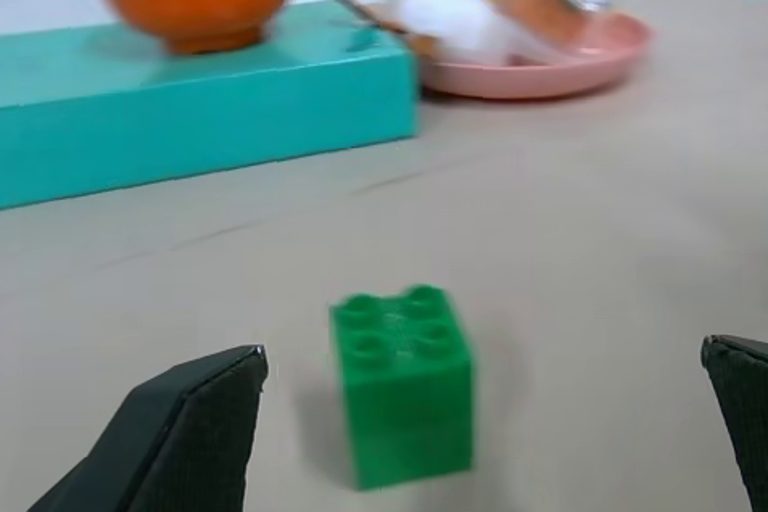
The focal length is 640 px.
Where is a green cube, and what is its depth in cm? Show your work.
Pixel: (404, 351)
Opposite edges: (395, 297), (423, 476)
Size in the image = sqrt((423 - 395)^2 + (476 - 297)^2) = 181 px
Physical size ≈ 4.7 cm
Distance from the camera = focal length * physical size / size in the image = 640 * 4.7 / 181 = 16.6 cm
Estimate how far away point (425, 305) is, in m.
0.161
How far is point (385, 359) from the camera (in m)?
0.148
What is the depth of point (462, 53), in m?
0.366
